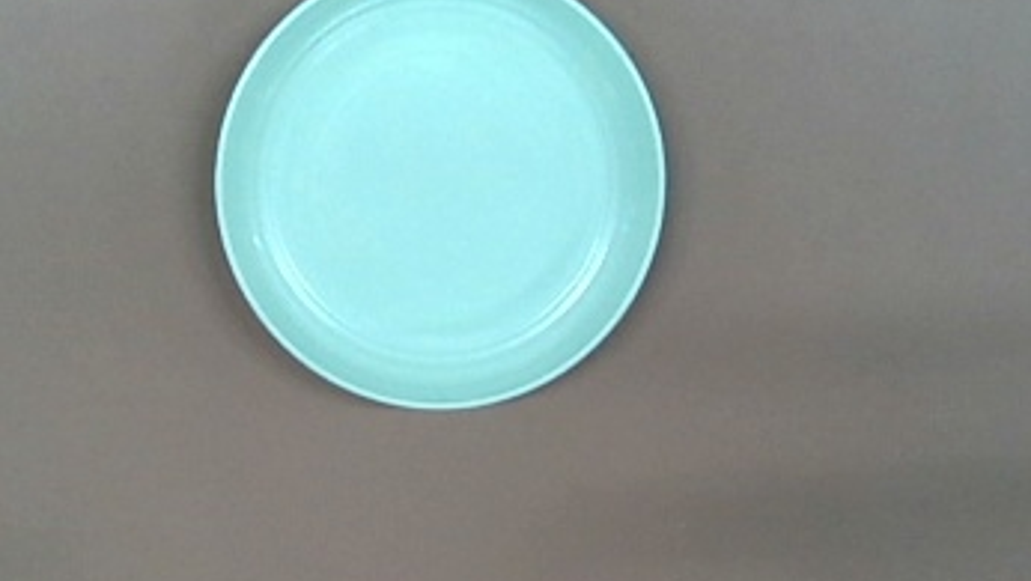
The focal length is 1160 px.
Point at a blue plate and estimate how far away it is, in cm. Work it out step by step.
Position in the image: (439, 147)
Edge pixels: (216, 181), (662, 181)
Size in pixels = 662 - 216 = 446 px
Actual size ≈ 19.7 cm
Distance from the camera = focal length · actual size / size in pixels = 1160 · 19.7 / 446 = 51.2 cm
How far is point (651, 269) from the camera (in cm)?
54.4
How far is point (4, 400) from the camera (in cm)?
55.6
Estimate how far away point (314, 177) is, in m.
0.524
